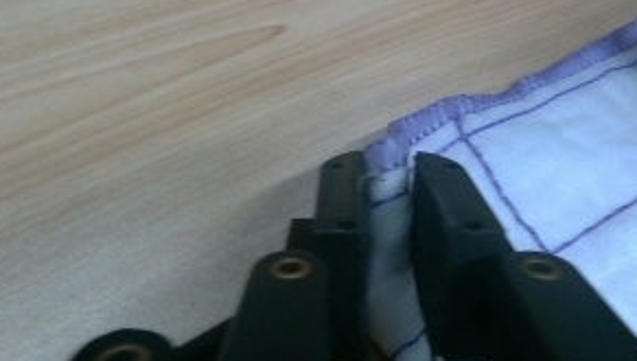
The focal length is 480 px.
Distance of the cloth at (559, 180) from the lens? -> 0.10 meters
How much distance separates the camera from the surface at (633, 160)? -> 0.11 meters
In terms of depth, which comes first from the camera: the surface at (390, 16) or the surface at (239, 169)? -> the surface at (239, 169)
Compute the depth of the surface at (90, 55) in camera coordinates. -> 0.13 meters
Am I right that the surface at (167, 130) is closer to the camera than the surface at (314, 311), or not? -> no
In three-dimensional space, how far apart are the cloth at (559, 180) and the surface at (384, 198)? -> 0.04 meters
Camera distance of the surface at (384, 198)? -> 0.10 meters
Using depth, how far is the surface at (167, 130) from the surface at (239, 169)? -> 0.02 meters
